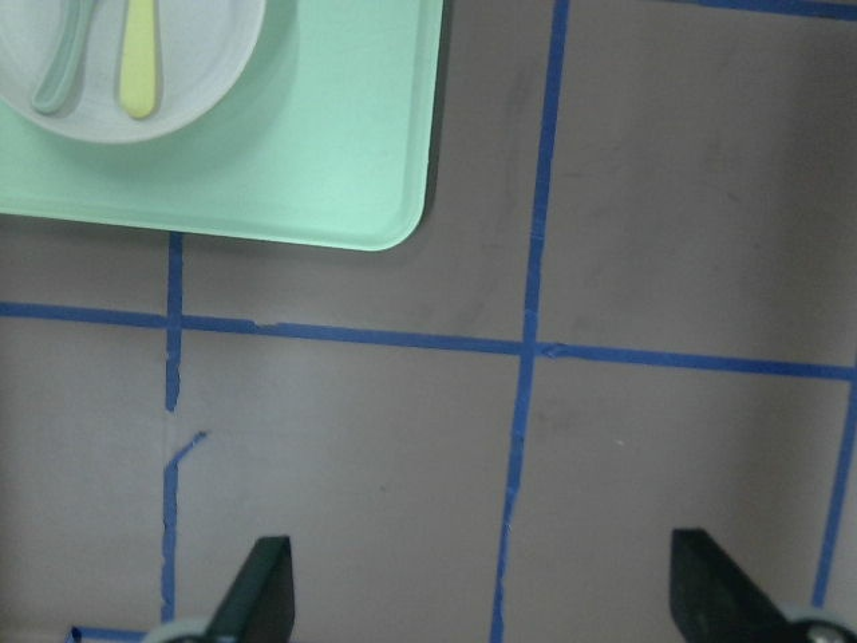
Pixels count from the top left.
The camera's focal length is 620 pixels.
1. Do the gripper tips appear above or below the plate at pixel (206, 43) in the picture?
In the picture, the gripper tips are below the plate at pixel (206, 43).
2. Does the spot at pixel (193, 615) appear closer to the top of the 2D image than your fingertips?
No.
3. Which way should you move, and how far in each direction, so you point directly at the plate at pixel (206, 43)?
Just 156 millimeters left and 210 millimeters up.
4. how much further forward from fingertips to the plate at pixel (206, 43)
254 millimeters along the approach axis.
